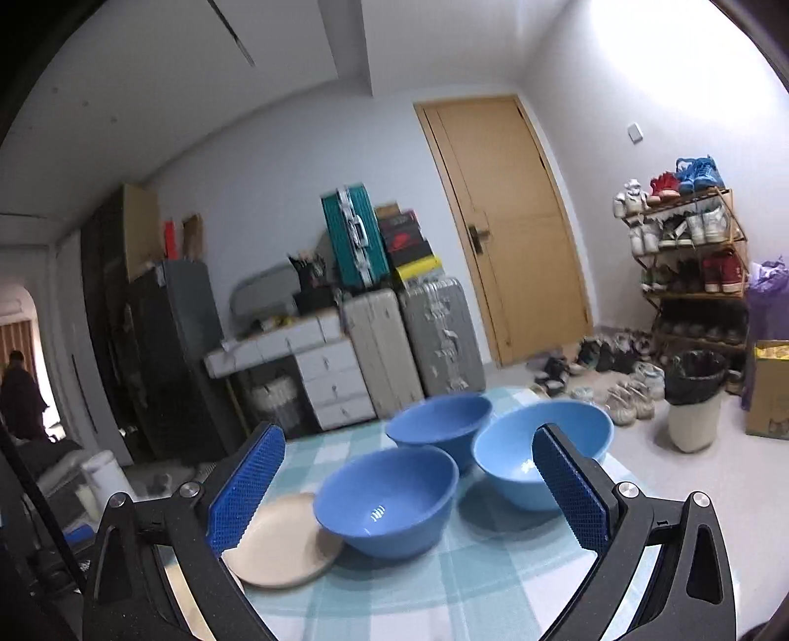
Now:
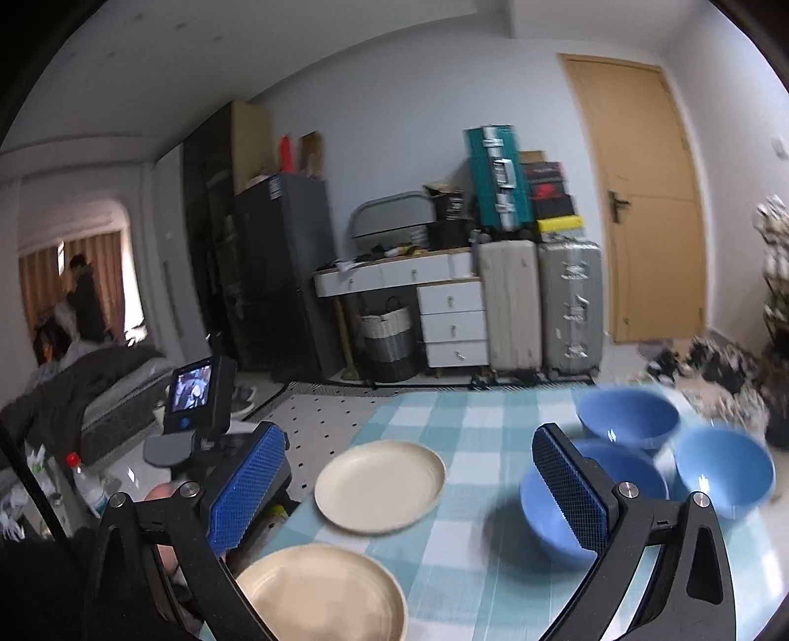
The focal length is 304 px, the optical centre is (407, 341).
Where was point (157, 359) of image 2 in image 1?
[76, 451]
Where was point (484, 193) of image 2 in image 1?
[344, 254]
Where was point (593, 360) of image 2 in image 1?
[476, 387]
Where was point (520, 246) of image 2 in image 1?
[381, 299]
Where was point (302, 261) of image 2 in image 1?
[191, 346]
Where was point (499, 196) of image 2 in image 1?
[357, 255]
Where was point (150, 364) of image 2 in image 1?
[70, 456]
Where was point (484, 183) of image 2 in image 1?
[342, 245]
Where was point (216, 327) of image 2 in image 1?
[126, 419]
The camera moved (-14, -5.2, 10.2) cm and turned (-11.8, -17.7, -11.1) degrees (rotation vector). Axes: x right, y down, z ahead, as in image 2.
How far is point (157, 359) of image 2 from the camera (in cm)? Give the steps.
In image 1: (76, 451)
Lens distortion: too large to triangulate
Estimated depth: about 131.9 cm
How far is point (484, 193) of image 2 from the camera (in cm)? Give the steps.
In image 1: (344, 254)
Lens distortion: too large to triangulate
Estimated depth: about 138.8 cm
